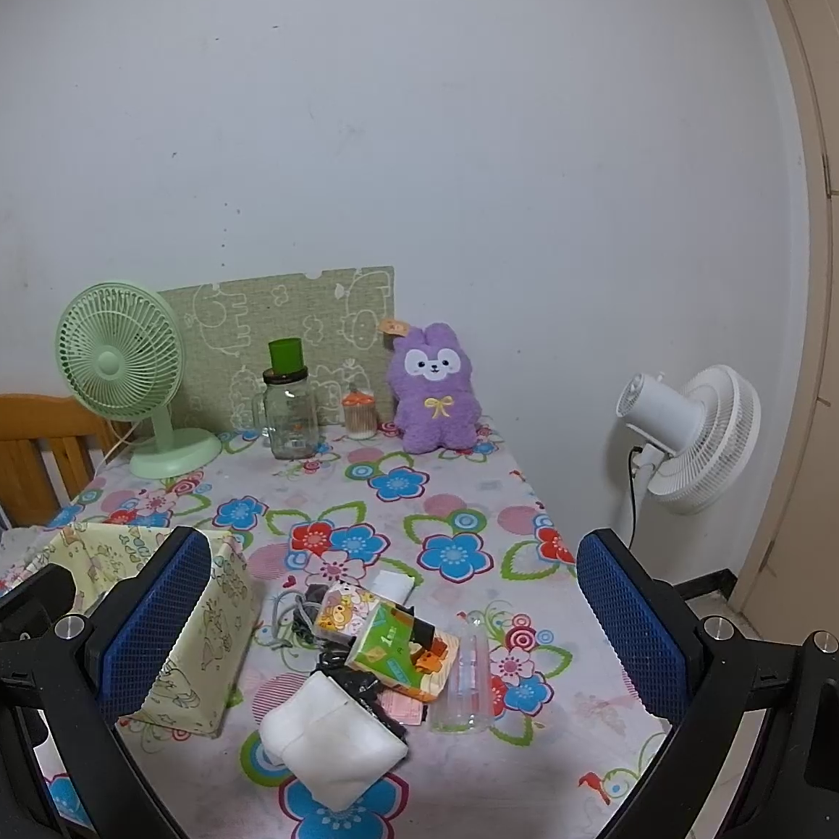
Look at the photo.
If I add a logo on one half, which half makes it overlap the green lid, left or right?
Left
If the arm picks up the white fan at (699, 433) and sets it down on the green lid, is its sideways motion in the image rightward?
No
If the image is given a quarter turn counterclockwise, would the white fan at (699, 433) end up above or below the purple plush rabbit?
Above
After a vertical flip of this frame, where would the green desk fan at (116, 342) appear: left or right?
Left
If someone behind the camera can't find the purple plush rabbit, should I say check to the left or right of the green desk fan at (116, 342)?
Right
